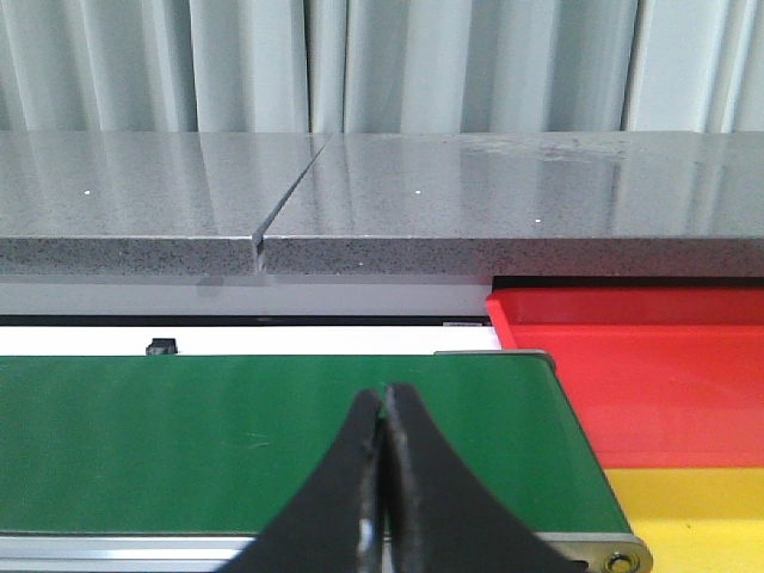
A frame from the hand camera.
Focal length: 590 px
how much sideways and how much vertical for the gripper to target the yellow strip located at column 698, row 518
Reply in plain English.
Answer:
Needs 181 millimeters to the right and 183 millimeters down to point at the yellow strip located at column 698, row 518.
if the hand moves 80 millimeters straight ahead, does it still fall short of the yellow strip located at column 698, row 518
(Y/N)
Answer:
Y
